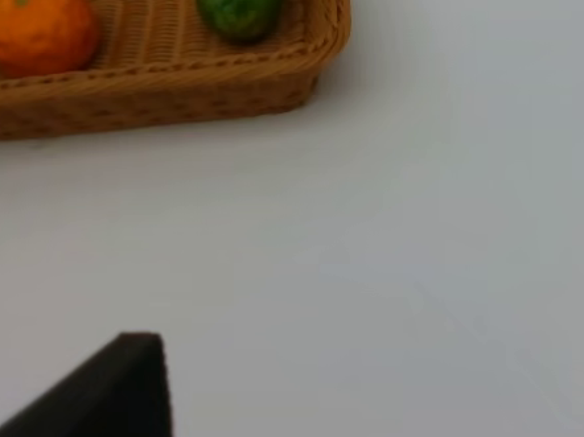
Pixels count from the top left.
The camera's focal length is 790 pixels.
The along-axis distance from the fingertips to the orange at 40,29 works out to 375 millimeters.
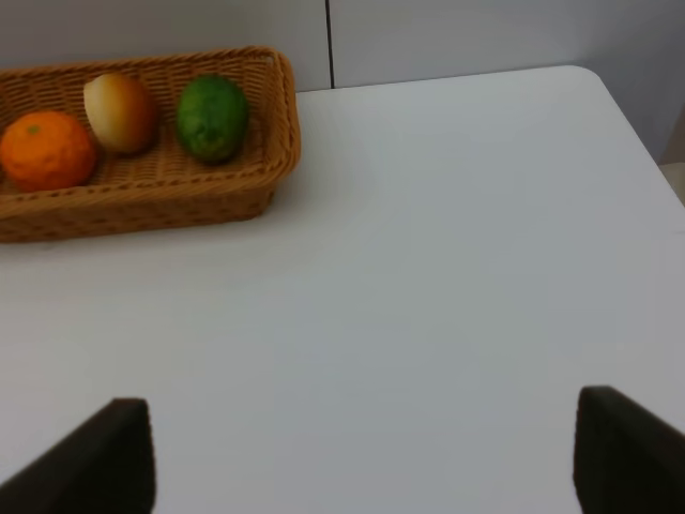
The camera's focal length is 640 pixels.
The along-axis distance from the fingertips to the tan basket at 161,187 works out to 331 millimeters.
